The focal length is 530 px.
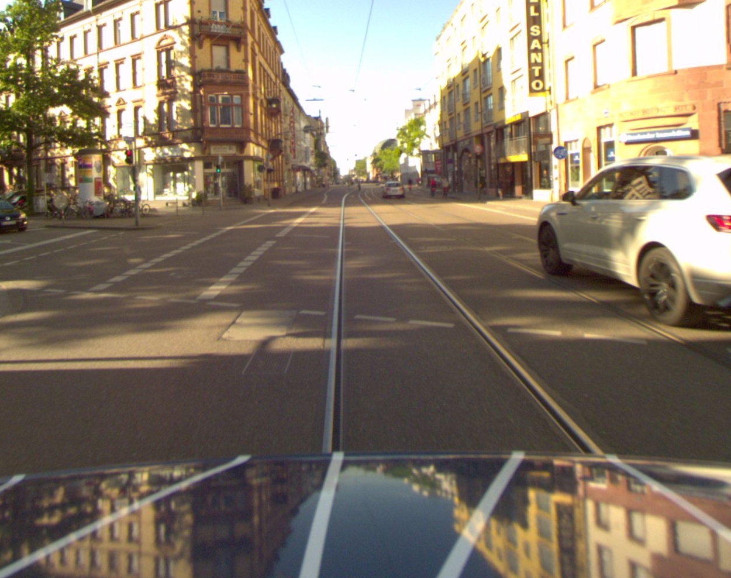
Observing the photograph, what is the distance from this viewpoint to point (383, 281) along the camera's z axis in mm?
8957

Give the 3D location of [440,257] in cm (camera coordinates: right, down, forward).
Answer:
(152, -69, 1129)

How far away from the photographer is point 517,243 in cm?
1333

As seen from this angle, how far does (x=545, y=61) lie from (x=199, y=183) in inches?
919

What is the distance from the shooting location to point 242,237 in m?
16.3

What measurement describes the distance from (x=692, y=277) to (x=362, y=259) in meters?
7.15

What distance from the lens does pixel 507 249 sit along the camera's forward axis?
1229 cm

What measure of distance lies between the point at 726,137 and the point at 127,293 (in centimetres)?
2006

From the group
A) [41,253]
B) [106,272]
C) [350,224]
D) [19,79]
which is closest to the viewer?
[106,272]

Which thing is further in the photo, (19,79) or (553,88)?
(19,79)

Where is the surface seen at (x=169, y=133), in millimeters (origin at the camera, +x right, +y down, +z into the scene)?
(-14275, -11133, 36335)

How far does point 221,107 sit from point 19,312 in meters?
30.3

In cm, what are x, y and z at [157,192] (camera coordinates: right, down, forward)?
(-1571, -711, 3836)

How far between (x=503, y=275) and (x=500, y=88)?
30.6 metres

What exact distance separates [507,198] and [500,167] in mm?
3409

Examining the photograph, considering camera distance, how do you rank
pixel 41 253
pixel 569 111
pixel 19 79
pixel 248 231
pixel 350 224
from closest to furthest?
pixel 41 253 < pixel 248 231 < pixel 350 224 < pixel 569 111 < pixel 19 79

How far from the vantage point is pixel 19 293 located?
9.02m

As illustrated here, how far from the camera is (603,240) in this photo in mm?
6544

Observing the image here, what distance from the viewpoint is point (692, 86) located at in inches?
733

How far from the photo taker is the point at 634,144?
20578mm

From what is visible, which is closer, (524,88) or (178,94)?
(524,88)

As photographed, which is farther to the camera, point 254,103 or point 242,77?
point 254,103

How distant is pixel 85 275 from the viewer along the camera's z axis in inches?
406
